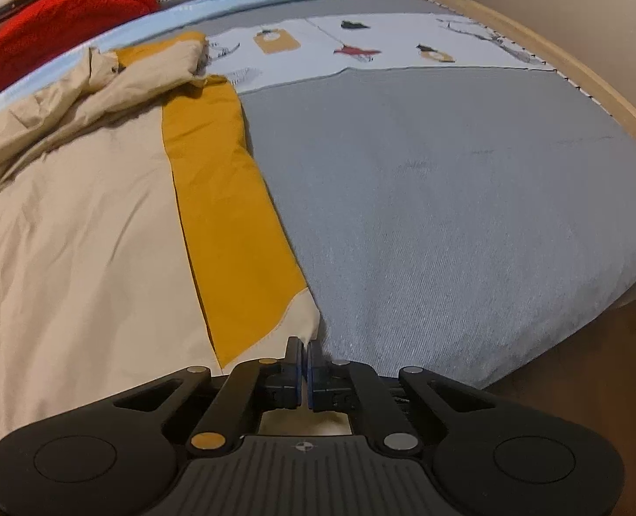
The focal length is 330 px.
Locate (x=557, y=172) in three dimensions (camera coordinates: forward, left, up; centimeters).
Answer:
(26.5, -24.8, 9.1)

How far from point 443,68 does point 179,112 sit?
35.4 centimetres

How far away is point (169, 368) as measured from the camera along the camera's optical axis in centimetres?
15.8

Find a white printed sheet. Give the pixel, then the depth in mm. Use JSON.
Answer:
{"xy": [374, 38], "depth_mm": 455}

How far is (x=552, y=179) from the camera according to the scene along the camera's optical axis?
25.7 centimetres

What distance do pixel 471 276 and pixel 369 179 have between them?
108 mm

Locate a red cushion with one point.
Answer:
[68, 16]

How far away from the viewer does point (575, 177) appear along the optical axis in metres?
0.263

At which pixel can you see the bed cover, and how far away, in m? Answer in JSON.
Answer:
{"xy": [461, 195], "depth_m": 0.241}

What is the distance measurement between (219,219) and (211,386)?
14.2cm

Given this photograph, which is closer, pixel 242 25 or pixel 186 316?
pixel 186 316

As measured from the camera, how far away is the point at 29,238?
204mm

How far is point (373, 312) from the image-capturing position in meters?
0.186

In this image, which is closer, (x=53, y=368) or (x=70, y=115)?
(x=53, y=368)

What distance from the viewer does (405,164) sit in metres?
0.260

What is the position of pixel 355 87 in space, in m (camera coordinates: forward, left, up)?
(0.341, -0.045, 0.198)

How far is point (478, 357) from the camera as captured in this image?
0.548ft

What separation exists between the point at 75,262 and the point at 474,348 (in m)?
0.278

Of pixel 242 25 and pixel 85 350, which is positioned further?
pixel 242 25

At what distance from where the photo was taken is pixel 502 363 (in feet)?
0.540
